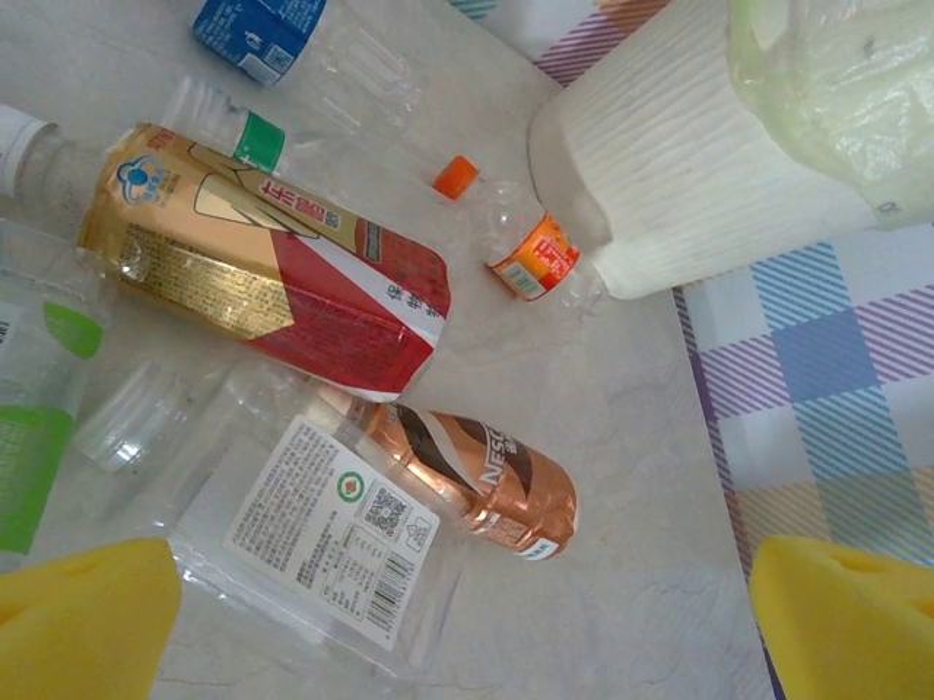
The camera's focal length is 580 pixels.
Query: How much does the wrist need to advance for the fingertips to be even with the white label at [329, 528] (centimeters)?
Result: 10.5 centimetres
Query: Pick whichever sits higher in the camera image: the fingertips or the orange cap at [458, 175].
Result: the orange cap at [458, 175]
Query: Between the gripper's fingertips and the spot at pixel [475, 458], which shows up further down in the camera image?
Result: the gripper's fingertips
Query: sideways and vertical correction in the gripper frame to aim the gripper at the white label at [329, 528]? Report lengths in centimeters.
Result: left by 5.2 centimetres, down by 9.0 centimetres
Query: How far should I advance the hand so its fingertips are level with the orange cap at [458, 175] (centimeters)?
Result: 34.2 centimetres
